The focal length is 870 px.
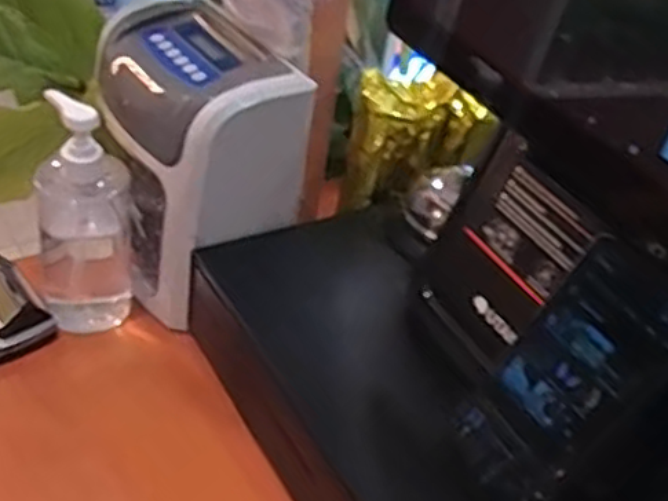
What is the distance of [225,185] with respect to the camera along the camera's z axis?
2.086ft

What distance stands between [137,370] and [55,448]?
8.7 cm

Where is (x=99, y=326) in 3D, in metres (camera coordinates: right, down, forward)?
(-0.196, 0.064, 0.713)

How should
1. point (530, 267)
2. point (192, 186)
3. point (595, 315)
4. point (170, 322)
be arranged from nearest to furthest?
point (595, 315) → point (530, 267) → point (192, 186) → point (170, 322)

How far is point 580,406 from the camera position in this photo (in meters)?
0.472

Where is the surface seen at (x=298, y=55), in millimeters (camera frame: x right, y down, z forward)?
(-28, -150, 666)

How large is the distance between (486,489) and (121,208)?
1.130 feet

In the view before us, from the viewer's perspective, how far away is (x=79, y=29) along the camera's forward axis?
79.7cm

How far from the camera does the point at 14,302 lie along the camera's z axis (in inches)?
26.06

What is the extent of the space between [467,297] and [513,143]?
102mm

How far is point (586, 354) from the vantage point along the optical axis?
473mm

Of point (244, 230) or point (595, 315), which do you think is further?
point (244, 230)

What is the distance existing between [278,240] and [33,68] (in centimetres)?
32.0

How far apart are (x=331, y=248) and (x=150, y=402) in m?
0.186

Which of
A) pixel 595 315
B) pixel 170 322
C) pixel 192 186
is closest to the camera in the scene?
pixel 595 315

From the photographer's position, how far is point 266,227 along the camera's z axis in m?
0.687

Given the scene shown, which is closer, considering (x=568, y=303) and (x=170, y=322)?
(x=568, y=303)

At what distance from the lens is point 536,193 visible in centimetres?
52.5

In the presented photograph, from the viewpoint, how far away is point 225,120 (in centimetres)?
60.3

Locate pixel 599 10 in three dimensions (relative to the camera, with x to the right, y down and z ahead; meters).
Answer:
(0.666, -0.610, 2.260)

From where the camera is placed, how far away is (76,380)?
658 mm

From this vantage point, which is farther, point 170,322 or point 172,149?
point 170,322

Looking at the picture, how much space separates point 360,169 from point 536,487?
0.359 metres
